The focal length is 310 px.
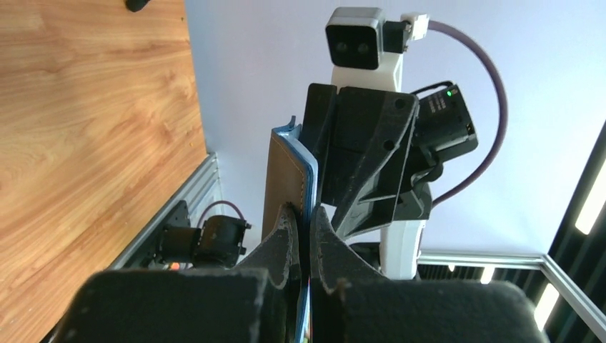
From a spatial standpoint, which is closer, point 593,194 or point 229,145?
point 229,145

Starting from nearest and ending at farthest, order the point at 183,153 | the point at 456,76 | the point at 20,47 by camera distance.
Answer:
the point at 20,47 < the point at 183,153 < the point at 456,76

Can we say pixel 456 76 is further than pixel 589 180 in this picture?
No

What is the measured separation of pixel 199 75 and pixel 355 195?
624mm

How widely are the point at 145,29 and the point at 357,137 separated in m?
0.417

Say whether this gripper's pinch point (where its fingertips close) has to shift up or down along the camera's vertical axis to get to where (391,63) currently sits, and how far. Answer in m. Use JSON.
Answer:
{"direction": "up", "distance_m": 0.106}

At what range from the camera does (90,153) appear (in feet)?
1.220

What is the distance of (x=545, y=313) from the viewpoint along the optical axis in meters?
2.411

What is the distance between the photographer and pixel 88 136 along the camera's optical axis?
368mm

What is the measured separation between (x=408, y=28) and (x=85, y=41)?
14.34 inches

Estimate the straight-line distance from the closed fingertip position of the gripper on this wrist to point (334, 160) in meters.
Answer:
0.115

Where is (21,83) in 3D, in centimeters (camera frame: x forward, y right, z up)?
(28.5, -26.8, 8.5)

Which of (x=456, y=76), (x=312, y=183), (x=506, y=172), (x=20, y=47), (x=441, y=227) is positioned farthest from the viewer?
(x=441, y=227)

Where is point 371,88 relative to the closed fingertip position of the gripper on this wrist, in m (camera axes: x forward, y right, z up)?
(0.089, 0.050, 0.084)

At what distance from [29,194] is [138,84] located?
229 mm

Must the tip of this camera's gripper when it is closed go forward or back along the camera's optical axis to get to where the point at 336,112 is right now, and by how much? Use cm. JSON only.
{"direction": "forward", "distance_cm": 10.1}

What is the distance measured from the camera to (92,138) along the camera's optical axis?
375 millimetres

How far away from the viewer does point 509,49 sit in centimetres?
63.4

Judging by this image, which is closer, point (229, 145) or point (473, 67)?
point (473, 67)

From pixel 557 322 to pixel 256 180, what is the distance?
2681 millimetres

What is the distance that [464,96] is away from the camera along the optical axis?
683 mm

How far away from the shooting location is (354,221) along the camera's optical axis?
211 mm

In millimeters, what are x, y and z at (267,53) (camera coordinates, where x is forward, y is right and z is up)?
(675, -90, 264)

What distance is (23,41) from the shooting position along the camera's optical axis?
0.941 feet

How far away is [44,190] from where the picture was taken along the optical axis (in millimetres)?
312

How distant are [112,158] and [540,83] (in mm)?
822

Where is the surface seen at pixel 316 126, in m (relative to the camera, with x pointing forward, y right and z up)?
(0.238, 0.006, 0.037)
